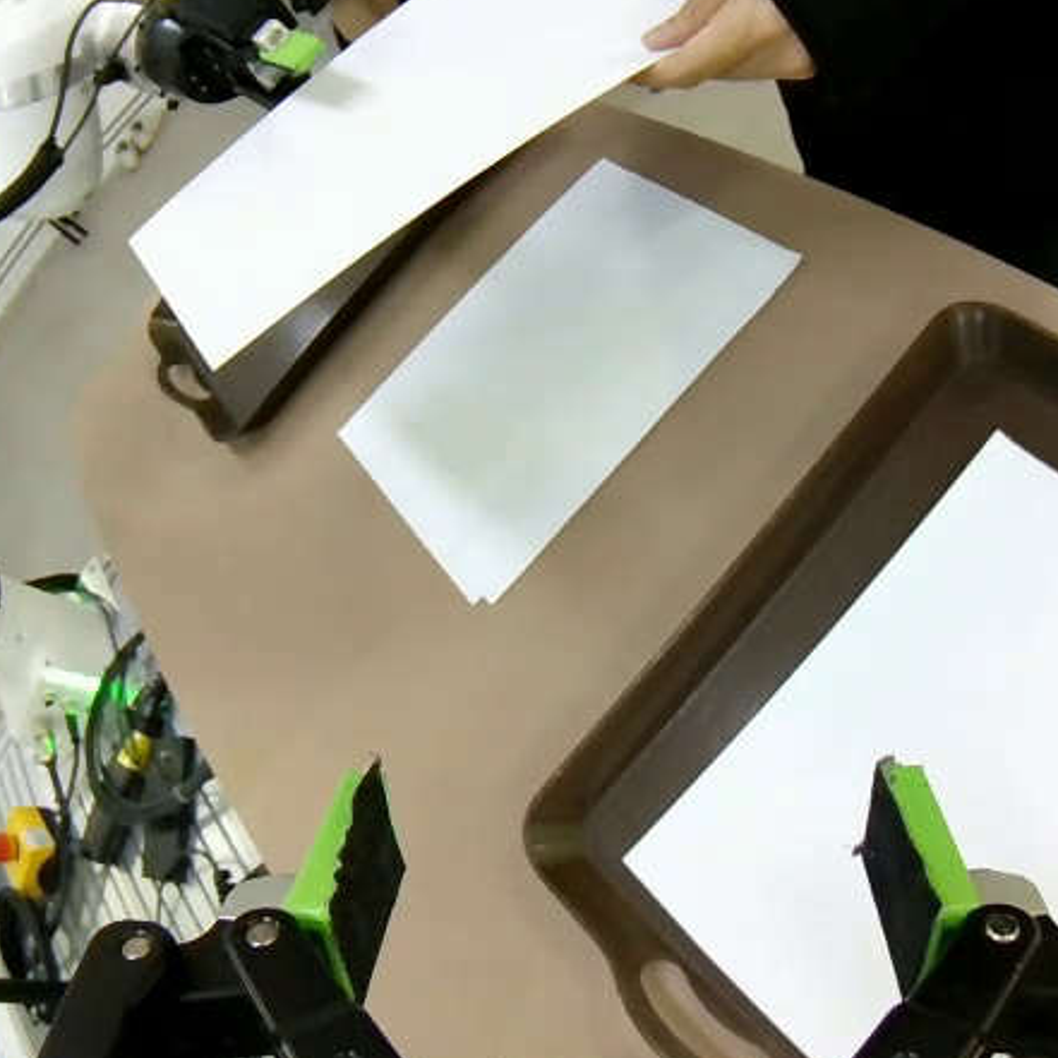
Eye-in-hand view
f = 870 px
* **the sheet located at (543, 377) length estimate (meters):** 0.299
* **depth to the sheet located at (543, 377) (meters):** 0.579
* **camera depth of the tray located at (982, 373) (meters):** 0.448
